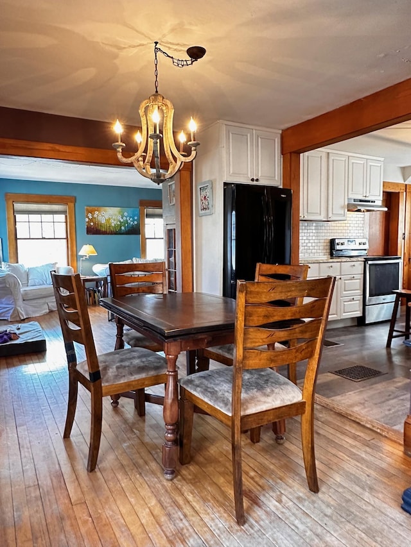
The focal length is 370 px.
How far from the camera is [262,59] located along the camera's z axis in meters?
2.42

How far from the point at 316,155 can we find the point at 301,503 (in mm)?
4116

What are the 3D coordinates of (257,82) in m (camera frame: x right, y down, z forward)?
(0.39, -1.45, 2.77)

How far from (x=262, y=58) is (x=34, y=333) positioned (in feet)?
12.0

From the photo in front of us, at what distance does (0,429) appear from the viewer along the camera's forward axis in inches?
89.0

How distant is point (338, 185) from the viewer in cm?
491

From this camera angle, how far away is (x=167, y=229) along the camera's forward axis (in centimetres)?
511

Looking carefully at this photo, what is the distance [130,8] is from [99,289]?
20.0 feet

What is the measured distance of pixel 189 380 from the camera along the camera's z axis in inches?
70.7

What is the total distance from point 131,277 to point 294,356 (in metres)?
1.62

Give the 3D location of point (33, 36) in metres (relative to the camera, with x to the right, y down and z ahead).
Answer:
(-1.00, -1.38, 2.13)

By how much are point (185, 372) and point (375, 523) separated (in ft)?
6.48

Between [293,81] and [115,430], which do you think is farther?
[293,81]

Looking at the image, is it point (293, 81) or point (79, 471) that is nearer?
point (79, 471)

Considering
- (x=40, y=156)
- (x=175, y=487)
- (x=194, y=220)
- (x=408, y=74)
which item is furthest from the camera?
(x=194, y=220)

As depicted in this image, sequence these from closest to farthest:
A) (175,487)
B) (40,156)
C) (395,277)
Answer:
(175,487) → (40,156) → (395,277)

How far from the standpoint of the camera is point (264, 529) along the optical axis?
4.71ft

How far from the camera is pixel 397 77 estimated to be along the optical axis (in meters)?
2.68

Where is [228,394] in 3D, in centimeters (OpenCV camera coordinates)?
(10, 53, 160)

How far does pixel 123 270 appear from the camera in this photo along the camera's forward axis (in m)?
2.77

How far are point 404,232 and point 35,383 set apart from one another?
600 cm

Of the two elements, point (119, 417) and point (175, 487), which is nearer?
point (175, 487)

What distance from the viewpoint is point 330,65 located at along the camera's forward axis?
2.51 metres
